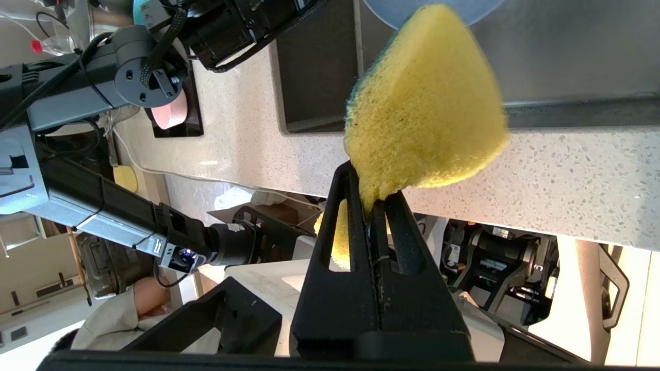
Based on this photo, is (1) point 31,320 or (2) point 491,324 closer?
(2) point 491,324

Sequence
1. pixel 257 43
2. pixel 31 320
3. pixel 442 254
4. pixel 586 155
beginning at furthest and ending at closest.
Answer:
pixel 31 320, pixel 442 254, pixel 257 43, pixel 586 155

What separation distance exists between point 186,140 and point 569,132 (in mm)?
818

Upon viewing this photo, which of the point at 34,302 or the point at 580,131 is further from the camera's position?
the point at 34,302

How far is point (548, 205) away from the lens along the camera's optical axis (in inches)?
12.48

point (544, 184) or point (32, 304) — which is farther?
point (32, 304)

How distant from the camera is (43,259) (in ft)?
10.210

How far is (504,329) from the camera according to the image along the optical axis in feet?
1.290

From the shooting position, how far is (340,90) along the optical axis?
0.674 meters

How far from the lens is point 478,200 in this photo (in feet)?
1.185

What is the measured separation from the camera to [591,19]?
420 mm

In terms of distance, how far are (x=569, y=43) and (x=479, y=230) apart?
75.7cm

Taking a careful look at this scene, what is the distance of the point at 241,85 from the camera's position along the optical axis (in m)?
0.634

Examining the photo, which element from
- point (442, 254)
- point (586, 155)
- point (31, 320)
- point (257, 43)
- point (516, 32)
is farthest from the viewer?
point (31, 320)

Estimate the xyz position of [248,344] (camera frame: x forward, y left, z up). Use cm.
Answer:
(28.6, 7.2, -13.5)

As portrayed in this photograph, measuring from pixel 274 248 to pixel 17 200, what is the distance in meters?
0.400

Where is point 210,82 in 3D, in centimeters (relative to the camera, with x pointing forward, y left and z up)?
(71.0, 26.0, 22.3)

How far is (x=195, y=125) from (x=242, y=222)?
274mm

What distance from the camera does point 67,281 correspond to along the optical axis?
3261 mm

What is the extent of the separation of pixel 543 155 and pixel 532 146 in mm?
12

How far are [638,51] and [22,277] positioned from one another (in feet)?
13.868

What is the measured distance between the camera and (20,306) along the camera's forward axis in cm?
301.7

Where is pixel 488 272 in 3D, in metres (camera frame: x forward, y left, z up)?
(1.043, -0.491, -0.269)
